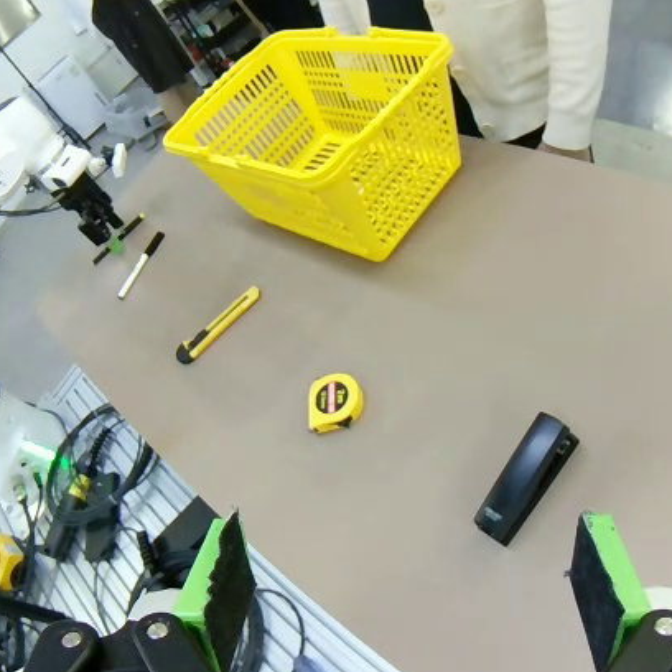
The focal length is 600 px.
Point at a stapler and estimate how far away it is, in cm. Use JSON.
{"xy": [527, 478], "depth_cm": 48.7}
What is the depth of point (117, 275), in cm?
96.1
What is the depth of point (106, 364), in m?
0.84
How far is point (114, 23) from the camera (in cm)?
191.0
